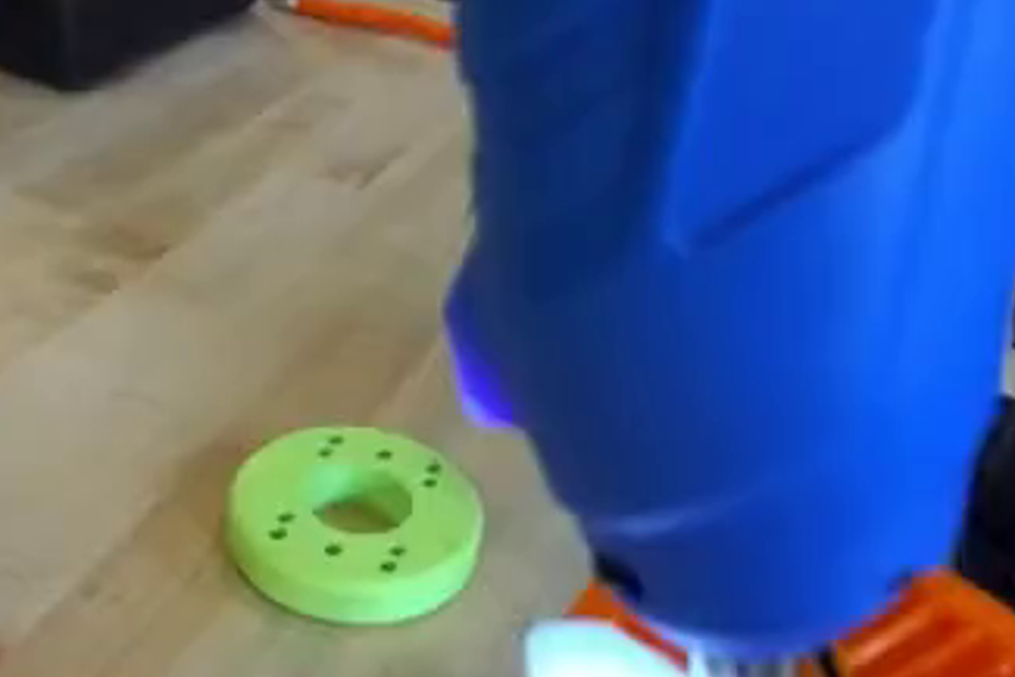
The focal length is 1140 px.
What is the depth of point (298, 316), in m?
0.51
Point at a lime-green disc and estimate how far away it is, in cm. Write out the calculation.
Location: (357, 510)
Edge pixels: (229, 525), (482, 525)
Size in pixels = 482 - 229 = 253 px
Physical size: about 8.4 cm
Distance from the camera = focal length * physical size / size in pixels = 1140 * 8.4 / 253 = 37.8 cm
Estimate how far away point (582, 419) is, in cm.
8.0
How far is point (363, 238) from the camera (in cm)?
57.2
